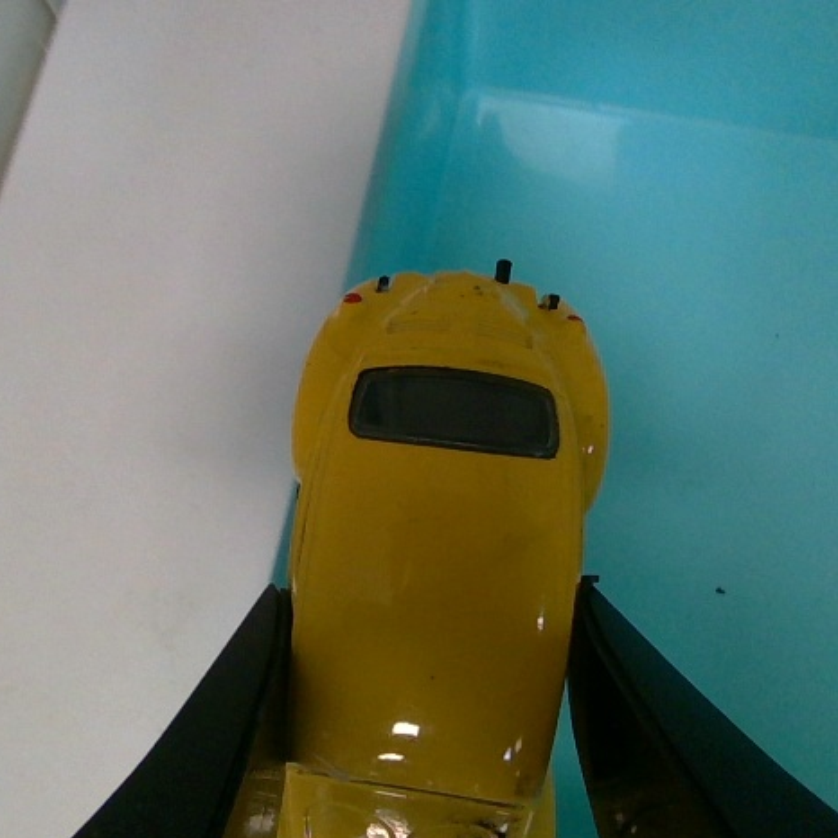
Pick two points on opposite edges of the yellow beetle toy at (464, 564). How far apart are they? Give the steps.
Real size ~ 3.4 cm
Edges: (290, 558), (580, 569)
Apparent size = sqrt((580 - 290)**2 + (569 - 558)**2) = 290 px
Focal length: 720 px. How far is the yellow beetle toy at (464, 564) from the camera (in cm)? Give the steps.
Distance = focal length * real size / apparent size = 720 * 3.4 / 290 = 8.4 cm
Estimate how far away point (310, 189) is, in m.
0.285
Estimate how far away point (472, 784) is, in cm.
8.1
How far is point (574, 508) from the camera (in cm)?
8.7
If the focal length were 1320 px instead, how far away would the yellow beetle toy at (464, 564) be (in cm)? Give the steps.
Distance = focal length * real size / apparent size = 1320 * 3.4 / 290 = 15.5 cm
